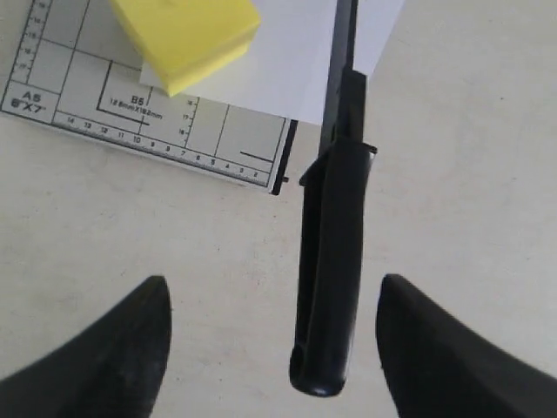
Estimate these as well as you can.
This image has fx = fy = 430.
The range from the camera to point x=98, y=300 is 12.2 inches.
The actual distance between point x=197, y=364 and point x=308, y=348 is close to 7.7 inches.
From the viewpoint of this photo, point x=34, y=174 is 11.9 inches away.
